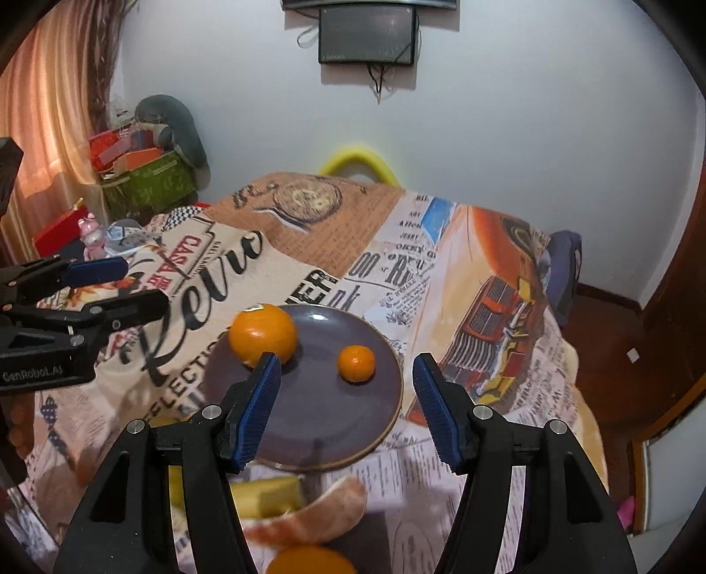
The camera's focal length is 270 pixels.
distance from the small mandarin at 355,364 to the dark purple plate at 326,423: 6 cm
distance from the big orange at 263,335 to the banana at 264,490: 14 cm
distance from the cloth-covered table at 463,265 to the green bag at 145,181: 146 cm
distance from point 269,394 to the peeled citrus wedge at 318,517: 13 cm
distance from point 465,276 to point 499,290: 6 cm
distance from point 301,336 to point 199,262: 22 cm
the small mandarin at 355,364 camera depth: 25 cm
